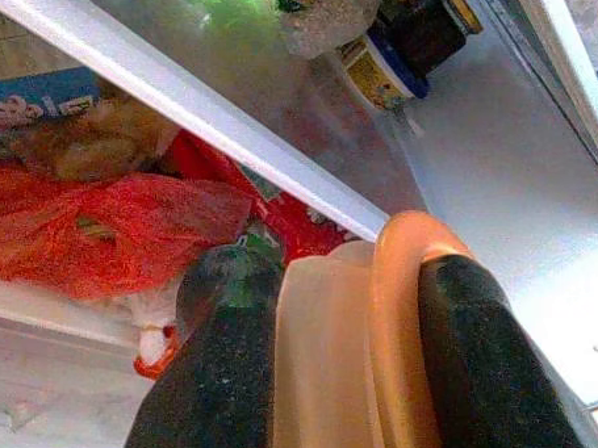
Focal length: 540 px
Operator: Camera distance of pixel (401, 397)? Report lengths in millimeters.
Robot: 69 mm.
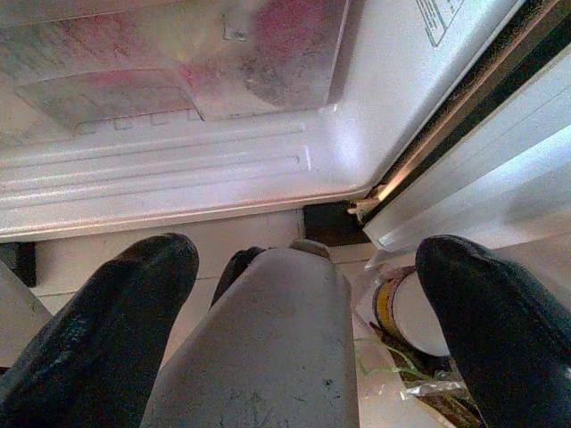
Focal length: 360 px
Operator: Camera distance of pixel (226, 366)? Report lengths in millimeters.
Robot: 97 mm.
